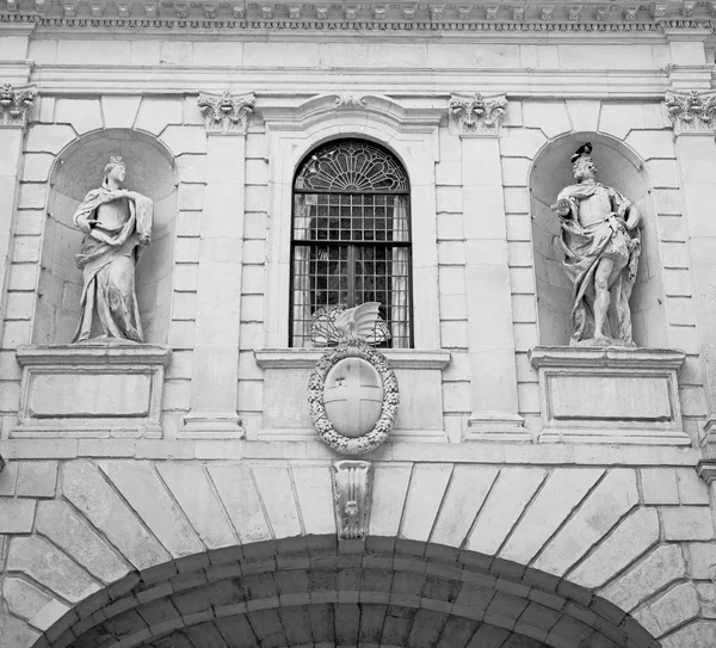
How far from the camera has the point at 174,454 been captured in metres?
14.9

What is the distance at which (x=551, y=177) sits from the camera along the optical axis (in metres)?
17.5

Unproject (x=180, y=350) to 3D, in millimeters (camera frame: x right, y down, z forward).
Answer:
(-2075, 307, 15656)

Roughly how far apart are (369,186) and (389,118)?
915mm

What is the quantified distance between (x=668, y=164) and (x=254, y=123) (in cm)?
529

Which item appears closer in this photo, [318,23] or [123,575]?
[123,575]

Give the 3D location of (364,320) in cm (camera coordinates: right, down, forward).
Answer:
(8, -4, 1583)

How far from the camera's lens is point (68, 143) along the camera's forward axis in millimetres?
16922

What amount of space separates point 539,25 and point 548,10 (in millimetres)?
227

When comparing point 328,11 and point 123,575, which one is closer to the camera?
point 123,575

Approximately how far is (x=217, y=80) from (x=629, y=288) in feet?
19.3

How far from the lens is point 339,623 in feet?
51.6

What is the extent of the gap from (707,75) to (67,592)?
10158mm

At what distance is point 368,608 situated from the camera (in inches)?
620

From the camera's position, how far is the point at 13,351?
1562 cm

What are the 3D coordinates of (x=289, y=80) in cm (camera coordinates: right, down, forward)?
(-89, -314, 1725)

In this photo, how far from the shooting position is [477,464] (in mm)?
14969

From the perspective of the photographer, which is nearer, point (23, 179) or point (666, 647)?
point (666, 647)

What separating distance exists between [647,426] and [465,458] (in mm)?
2136

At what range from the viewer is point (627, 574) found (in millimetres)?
14484

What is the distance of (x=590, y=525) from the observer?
14688 mm
